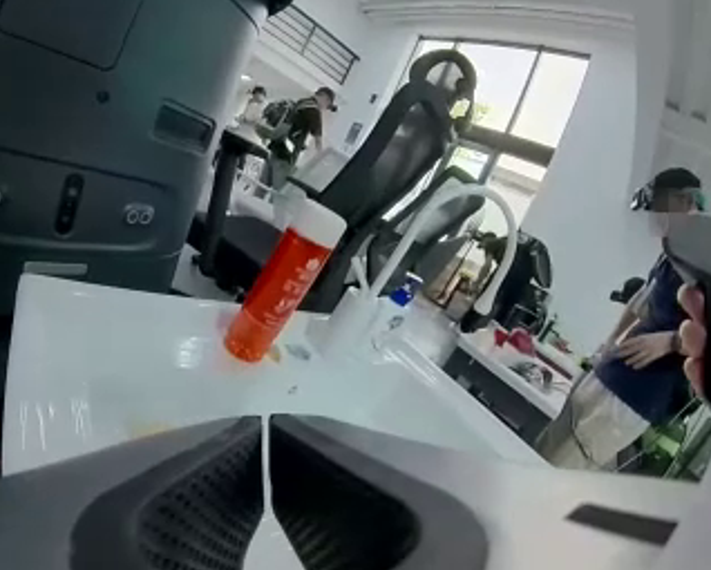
> Guess how far the spot at (30, 206) is from the lens. (in mm) Answer in a sentence.
The spot at (30, 206) is at a depth of 290 mm.
> What is the range offset of the spot at (92, 54) behind the spot at (23, 434)? (in mm) Answer in a sentence.
In this image, the spot at (92, 54) is behind the spot at (23, 434) by roughly 110 mm.
> Depth reading at the spot at (179, 112)? (in mm) Answer in a sentence.
The range from the camera to the spot at (179, 112) is 412 mm.
> Camera distance of the spot at (267, 81)? (in mm) Answer in a sentence.
Measured from the camera, the spot at (267, 81) is 4718 mm away.
> Tell me if the spot at (311, 77) is nearer to the camera than 10000 mm.
yes
